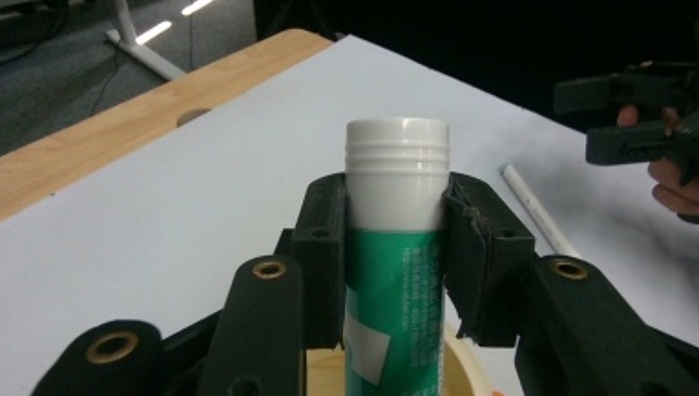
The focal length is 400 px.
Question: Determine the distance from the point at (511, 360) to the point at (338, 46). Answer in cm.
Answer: 42 centimetres

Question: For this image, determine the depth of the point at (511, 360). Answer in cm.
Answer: 26 centimetres

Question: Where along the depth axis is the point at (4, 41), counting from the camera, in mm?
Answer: 1576 millimetres

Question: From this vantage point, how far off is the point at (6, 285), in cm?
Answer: 26 centimetres

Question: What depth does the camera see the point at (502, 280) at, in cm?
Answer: 7 centimetres

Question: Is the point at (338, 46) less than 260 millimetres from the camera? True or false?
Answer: false

